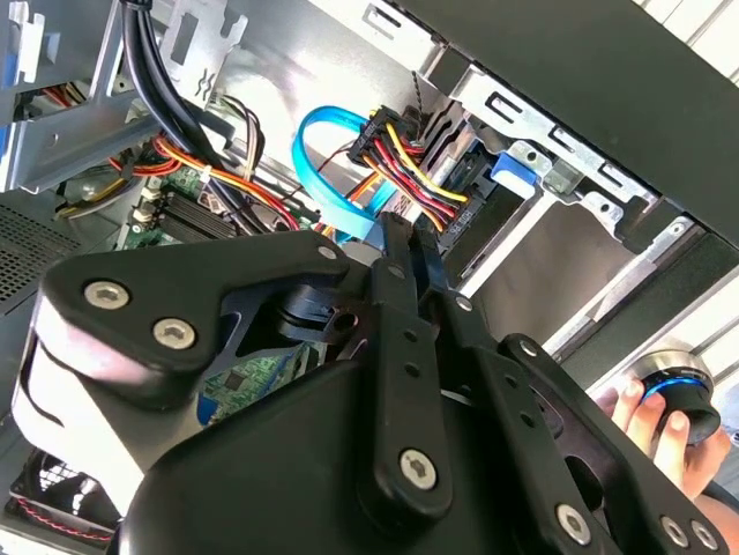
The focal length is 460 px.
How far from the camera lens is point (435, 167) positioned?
0.19m

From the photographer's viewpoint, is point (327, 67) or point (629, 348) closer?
point (629, 348)

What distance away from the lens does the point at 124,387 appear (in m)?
0.07

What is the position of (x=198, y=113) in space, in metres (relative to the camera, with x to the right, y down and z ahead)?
(-0.119, -0.112, 0.316)

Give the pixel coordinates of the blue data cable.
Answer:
(304, 164)

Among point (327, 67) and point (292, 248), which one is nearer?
point (292, 248)

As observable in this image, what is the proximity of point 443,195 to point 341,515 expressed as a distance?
13.3cm

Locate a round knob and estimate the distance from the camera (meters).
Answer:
(676,387), 0.372 meters

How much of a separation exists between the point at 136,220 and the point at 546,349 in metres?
0.29

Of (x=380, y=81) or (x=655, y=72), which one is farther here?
(x=380, y=81)

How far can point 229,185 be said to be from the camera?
0.808ft

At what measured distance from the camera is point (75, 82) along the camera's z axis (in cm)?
27.4

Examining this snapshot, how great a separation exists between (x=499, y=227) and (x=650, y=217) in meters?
0.05

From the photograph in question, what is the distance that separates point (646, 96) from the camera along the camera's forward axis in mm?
137

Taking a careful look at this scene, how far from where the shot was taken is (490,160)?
0.575 ft

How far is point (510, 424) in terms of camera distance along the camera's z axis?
8.1 centimetres

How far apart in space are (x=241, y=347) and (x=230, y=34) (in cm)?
20.5

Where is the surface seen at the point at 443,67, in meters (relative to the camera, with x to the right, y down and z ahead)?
(0.024, -0.065, 0.142)

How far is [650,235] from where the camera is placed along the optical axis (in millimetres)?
165
